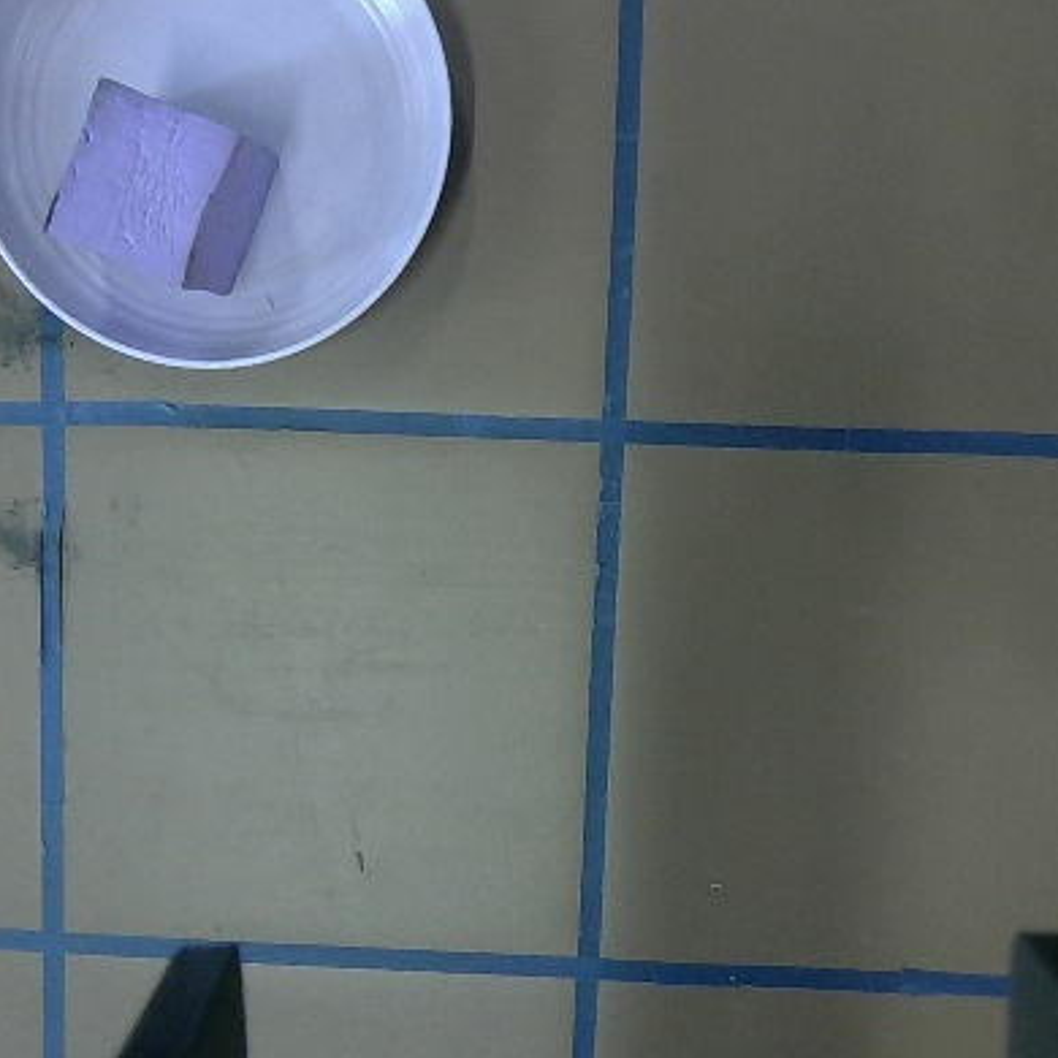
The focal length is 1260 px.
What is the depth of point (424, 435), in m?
0.535
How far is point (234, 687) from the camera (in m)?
0.549
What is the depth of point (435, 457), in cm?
53.6
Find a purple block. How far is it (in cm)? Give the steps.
Pixel: (166, 188)
Endpoints: (74, 155), (253, 228)
Span in pixels = sqrt((253 - 74)^2 + (228 - 155)^2) = 193 px
Physical span ≈ 7.4 cm
Depth = focal length * physical span / span in pixels = 1260 * 7.4 / 193 = 48.3 cm
